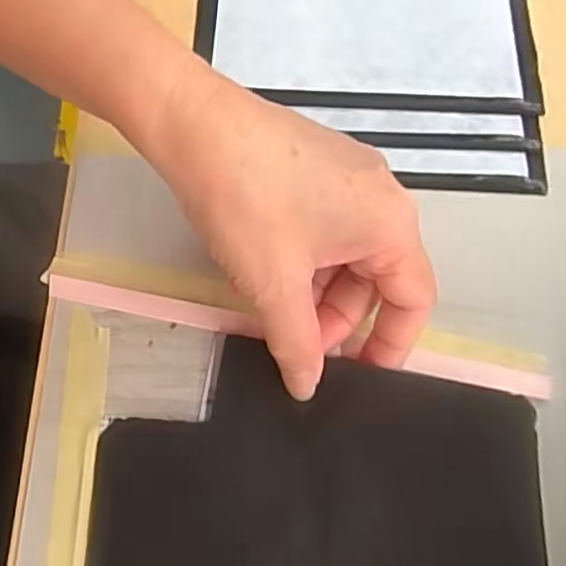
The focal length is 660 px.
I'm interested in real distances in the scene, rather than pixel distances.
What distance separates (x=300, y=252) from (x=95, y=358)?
116 millimetres

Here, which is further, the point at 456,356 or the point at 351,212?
the point at 456,356

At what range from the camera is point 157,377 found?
0.296 meters

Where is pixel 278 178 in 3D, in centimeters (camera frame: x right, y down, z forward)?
(-0.2, -3.5, 21.9)

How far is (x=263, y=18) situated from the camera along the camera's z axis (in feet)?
1.128

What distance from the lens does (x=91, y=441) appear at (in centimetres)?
28.8

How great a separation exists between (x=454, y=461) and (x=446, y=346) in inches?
1.83

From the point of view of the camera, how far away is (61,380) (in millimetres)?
293

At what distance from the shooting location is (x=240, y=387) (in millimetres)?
295

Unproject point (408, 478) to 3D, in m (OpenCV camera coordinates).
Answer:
(0.046, 0.073, 0.286)

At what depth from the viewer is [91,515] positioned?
11.12 inches

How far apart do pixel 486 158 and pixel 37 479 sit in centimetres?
24.9

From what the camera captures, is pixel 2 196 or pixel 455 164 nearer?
pixel 455 164

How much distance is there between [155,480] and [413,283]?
0.433 ft

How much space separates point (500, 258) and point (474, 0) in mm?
139

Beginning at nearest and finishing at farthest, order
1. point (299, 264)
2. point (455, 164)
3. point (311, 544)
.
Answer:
point (299, 264)
point (311, 544)
point (455, 164)

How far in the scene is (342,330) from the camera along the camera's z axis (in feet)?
0.952

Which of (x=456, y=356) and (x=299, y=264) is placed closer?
(x=299, y=264)

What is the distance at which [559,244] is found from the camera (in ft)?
1.061

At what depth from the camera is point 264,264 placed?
0.763 ft

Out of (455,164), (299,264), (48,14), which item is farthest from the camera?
(455,164)

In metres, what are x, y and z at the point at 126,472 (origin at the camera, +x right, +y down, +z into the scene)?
(-0.066, 0.077, 0.287)

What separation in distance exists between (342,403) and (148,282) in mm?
98
